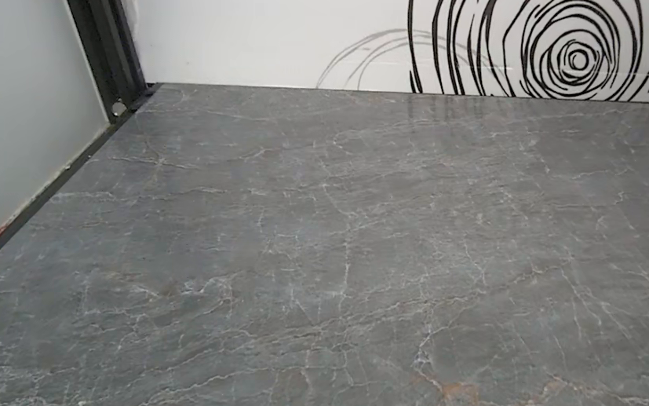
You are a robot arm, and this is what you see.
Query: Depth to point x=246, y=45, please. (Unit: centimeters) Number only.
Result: 53.3
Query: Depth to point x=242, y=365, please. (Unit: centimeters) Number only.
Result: 27.1
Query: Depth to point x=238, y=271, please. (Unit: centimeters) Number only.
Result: 31.9
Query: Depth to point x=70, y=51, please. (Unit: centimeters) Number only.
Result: 50.9
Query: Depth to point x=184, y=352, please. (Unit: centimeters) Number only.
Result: 28.2
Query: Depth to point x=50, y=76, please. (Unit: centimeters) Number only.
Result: 48.9
